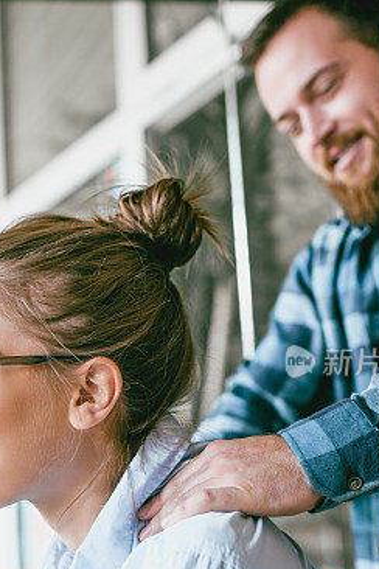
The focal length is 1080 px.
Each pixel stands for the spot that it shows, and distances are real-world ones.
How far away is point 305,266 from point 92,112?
54 cm

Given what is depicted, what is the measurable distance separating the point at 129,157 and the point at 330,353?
23.2 inches

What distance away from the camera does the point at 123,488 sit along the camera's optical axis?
1111 millimetres

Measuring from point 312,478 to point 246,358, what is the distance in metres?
0.77

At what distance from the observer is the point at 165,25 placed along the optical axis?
7.05 feet

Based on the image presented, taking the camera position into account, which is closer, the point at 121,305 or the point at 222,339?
the point at 121,305

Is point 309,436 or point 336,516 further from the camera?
point 336,516

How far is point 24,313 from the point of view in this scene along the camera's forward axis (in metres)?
1.15

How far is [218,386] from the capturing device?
1972 millimetres

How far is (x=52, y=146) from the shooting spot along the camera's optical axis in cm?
210

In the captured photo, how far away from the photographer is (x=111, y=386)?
115cm

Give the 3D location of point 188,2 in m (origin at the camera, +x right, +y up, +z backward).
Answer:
(0.00, 0.54, -2.11)

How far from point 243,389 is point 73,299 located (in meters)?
0.70

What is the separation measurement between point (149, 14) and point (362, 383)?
0.87m

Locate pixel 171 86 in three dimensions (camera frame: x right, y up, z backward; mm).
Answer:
(-37, 393, -2182)

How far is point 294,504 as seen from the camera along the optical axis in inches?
46.8

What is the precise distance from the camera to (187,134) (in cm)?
213

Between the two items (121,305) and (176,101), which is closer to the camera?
(121,305)

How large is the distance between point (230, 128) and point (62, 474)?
111cm

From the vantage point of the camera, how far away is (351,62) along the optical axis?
1816 mm

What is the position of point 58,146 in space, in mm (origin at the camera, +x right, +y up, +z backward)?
(-256, 267, -2107)
